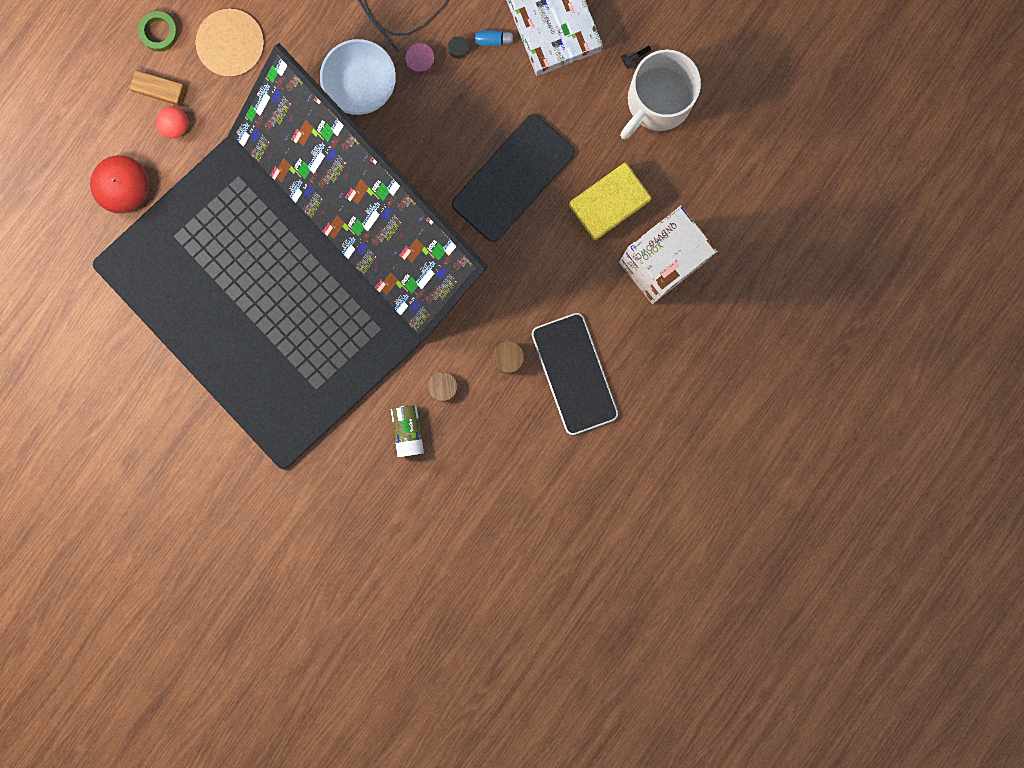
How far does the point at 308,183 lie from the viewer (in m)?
2.42

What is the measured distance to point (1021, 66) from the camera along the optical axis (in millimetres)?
2495

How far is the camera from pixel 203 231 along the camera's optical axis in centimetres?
247.7

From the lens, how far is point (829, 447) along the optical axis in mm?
2483

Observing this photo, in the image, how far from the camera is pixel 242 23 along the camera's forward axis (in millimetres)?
2493

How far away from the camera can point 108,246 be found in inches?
97.62

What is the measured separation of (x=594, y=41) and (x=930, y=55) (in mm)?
427

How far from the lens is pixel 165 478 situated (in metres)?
2.48

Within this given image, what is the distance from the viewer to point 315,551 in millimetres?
2479

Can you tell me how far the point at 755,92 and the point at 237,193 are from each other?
0.66 m

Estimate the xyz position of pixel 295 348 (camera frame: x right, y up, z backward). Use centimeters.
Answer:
(-27.1, 4.4, -247.4)

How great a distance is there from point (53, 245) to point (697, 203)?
2.665 feet

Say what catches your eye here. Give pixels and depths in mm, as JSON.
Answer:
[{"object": "cylinder", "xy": [508, 357], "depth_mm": 2450}, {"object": "block", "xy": [157, 87], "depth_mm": 2473}]

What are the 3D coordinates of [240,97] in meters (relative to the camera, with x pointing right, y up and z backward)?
(-0.342, 0.361, -2.495)

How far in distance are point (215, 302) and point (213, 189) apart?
0.14 m
